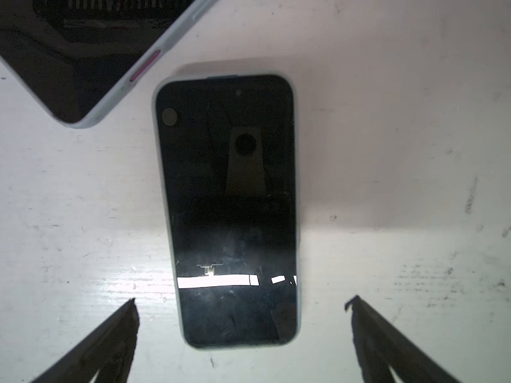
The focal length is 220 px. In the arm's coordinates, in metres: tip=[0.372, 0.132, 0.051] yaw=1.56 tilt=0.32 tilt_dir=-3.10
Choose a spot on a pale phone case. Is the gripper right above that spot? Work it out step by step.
Pale phone case: pixel (161, 166)
Going straight down, the gripper lands at: (247, 273)
Gap right in the image ≈ -0.047 m
Gap up in the image ≈ 0.058 m
Image right, in the arm's axes = (cos(yaw), sin(yaw)) = (cos(1.56), sin(1.56)) = (0.011, 1.000)
Image up, in the arm's axes = (-sin(yaw), cos(yaw)) = (-1.000, 0.011)
Move = gap right × image right + gap up × image up = -0.047 × (0.011, 1.000) + 0.058 × (-1.000, 0.011) = (-0.059, -0.046) m
Target = tip + move = (0.372, 0.132) + (-0.059, -0.046) = (0.313, 0.086) m
Distance to move = √((-0.059)² + (-0.046)²) = 0.075 m
Lined up (within 0.02 m)? 0.075 ≥ 0.02, so no
